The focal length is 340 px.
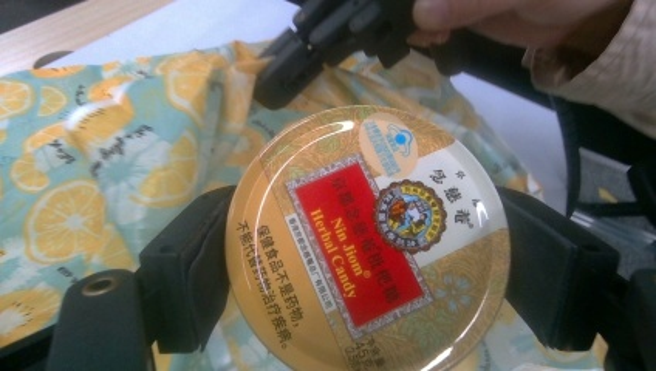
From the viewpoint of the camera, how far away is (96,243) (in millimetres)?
224

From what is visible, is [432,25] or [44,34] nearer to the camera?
[432,25]

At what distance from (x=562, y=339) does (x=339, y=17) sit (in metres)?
0.179

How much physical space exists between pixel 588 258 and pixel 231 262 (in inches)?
2.71

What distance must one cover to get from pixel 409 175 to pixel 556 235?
0.032 m

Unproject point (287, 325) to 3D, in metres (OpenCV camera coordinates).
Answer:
(-0.008, 0.028, 0.066)

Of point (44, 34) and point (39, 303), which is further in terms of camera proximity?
point (44, 34)

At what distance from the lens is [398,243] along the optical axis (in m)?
0.070

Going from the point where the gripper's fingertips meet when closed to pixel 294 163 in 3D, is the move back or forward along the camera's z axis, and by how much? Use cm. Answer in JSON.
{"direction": "back", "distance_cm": 4.1}

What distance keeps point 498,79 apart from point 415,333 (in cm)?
44.5

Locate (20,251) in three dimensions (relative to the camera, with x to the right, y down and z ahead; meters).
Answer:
(-0.199, 0.042, 0.216)

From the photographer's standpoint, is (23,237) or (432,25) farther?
(23,237)

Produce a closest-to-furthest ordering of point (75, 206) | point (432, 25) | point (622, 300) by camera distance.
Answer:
point (622, 300) → point (432, 25) → point (75, 206)

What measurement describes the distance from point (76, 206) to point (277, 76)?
6.63 inches

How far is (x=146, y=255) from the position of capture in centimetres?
6.2

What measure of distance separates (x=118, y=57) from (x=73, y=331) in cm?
37.3

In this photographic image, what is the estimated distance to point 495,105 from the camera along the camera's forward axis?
0.393 m

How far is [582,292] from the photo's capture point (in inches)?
2.55

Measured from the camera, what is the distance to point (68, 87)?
0.936ft

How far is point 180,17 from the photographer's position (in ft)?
1.304

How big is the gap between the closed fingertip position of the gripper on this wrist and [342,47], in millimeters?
123

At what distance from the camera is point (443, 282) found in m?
0.069

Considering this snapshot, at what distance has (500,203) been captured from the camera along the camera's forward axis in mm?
73

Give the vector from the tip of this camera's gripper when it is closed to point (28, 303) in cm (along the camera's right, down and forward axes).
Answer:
(-18.8, 6.3, 8.4)

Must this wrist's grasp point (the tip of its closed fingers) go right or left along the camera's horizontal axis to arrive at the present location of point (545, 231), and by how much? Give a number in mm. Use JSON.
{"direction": "right", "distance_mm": 36}

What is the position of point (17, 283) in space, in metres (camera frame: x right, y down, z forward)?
(-0.190, 0.060, 0.204)

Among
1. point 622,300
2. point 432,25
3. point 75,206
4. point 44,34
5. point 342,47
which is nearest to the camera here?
point 622,300
